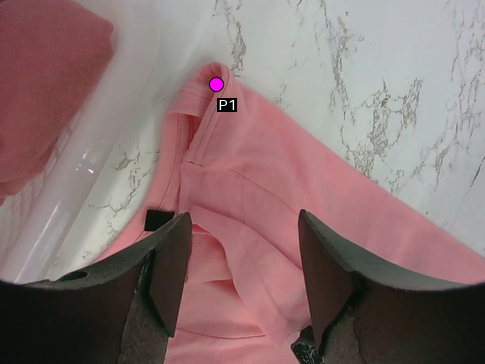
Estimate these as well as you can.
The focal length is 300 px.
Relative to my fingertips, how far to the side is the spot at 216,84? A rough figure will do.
Best guess: 2 cm to the left.
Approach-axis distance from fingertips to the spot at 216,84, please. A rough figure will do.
The spot at 216,84: 11 cm.
